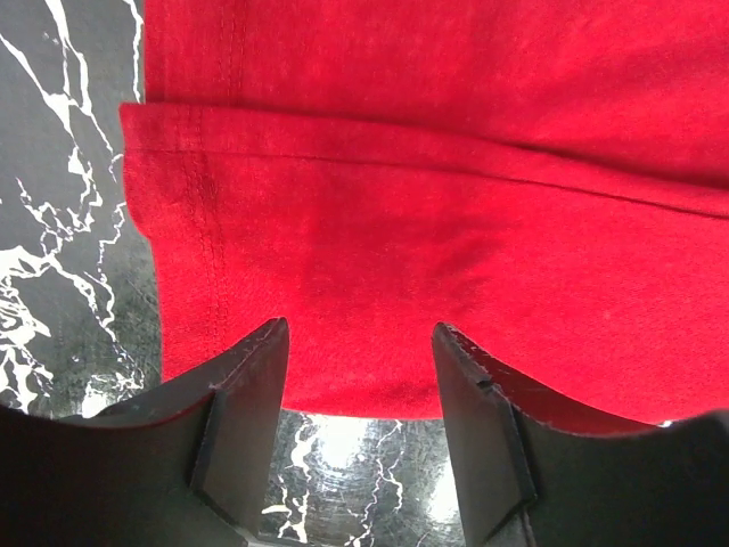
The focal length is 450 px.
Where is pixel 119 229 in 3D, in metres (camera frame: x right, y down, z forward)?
(-0.096, -0.019, 0.171)

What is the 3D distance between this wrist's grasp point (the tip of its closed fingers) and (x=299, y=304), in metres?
0.04

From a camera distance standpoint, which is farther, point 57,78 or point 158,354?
point 158,354

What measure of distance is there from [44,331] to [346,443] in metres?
0.15

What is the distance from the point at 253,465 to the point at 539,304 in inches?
4.86

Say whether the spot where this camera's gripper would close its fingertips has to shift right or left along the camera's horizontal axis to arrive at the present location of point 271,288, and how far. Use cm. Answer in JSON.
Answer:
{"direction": "left", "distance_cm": 3.6}

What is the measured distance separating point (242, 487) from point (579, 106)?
0.15m

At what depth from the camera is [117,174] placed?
6.34 inches

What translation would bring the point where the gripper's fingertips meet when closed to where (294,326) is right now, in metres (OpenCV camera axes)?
(-0.028, 0.001, 0.035)

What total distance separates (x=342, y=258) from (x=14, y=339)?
0.508 ft

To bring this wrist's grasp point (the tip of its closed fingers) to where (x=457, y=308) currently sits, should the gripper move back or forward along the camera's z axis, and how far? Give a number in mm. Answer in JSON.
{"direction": "forward", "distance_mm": 30}

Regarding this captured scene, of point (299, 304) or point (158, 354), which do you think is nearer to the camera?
point (299, 304)

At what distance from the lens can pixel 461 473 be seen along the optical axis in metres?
0.11

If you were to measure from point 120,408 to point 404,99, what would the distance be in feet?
0.39

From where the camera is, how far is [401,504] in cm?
24.7

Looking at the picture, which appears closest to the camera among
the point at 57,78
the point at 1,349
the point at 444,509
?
the point at 57,78

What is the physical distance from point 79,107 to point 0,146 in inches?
1.36

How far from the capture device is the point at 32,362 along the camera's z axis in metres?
0.20

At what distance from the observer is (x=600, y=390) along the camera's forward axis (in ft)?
0.62

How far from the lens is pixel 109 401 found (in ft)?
0.70

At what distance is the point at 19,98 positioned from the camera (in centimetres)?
14.9

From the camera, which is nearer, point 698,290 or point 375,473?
point 698,290

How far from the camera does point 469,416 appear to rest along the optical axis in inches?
4.04

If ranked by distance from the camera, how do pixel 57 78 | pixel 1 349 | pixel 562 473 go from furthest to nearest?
pixel 1 349
pixel 57 78
pixel 562 473

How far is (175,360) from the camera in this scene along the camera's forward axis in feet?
0.64

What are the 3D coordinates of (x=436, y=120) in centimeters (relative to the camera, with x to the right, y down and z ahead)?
(2.4, -5.2, 14.8)

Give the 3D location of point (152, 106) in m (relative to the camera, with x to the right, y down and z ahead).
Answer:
(-0.071, -0.057, 0.145)
